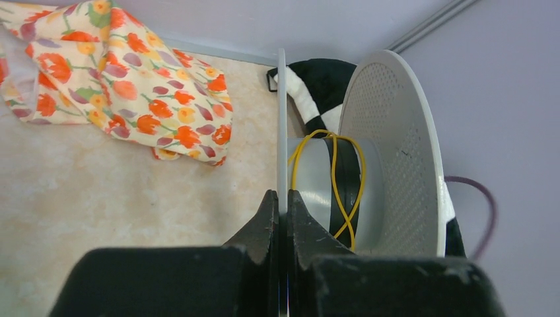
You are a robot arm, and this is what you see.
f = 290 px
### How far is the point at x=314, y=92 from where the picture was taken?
0.644 m from the camera.

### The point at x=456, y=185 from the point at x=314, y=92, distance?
My estimate is 0.481 m.

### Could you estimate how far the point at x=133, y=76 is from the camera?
I'd estimate 0.414 m.

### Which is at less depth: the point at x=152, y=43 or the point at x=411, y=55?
The point at x=152, y=43, I think.

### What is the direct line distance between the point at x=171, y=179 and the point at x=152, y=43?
Straight line: 0.223 m.

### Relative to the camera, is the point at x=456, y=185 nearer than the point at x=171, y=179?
No.

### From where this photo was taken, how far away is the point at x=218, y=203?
I'd say 0.521 m.

